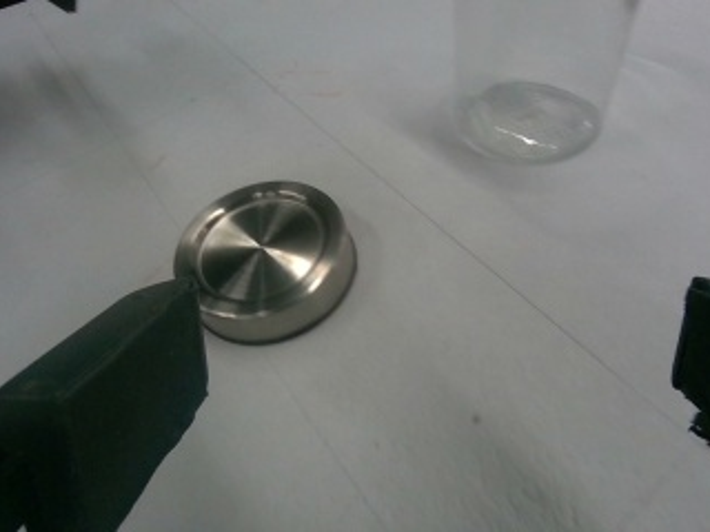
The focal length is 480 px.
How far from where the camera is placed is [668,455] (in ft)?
0.466

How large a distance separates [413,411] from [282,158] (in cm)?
15.3

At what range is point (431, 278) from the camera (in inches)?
7.77

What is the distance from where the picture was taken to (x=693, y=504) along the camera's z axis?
0.134 meters

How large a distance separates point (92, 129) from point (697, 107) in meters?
0.339

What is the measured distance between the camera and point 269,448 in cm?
16.8

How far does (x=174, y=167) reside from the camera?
269 mm

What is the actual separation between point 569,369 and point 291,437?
3.93 inches

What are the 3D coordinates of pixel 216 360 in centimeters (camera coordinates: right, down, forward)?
(-5.3, 3.7, 19.3)

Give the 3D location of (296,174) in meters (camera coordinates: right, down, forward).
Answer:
(-0.029, -0.047, 0.250)

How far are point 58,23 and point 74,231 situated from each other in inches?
9.63

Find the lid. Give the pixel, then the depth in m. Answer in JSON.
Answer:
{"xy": [265, 260], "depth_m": 0.195}

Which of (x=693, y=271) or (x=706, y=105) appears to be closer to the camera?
(x=693, y=271)

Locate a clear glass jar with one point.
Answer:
(535,76)

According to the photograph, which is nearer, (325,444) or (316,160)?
(325,444)

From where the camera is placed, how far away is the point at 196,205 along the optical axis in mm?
248

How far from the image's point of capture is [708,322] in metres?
0.077

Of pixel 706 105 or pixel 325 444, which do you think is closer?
pixel 325 444

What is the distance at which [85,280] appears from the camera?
9.07 inches
